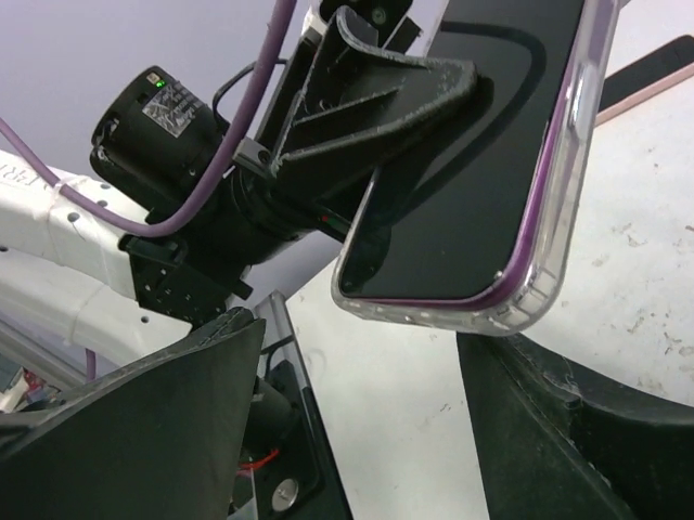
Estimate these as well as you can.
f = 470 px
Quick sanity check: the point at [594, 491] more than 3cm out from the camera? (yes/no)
yes
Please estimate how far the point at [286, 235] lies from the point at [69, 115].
49.2cm
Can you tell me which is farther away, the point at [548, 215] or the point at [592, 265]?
the point at [592, 265]
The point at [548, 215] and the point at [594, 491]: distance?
5.0cm
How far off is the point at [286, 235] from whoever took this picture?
25.5cm
